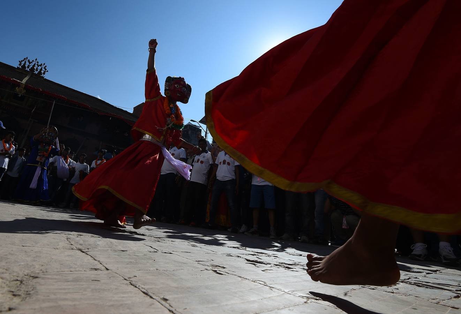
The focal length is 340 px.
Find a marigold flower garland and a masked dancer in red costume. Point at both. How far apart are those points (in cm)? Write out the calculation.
Marigold flower garland: pixel (173, 115), depth: about 354.1 cm
Masked dancer in red costume: pixel (140, 155), depth: about 335.5 cm
Gap across the image: about 51.3 cm
Depth gap = 354.1 - 335.5 = 18.6 cm
Distance = sqrt(gap across the image^2 + depth gap^2) = sqrt(51.3^2 + 18.6^2) = 54.6 cm
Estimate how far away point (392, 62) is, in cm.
163.0
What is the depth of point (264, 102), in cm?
190.5
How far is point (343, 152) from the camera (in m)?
1.588
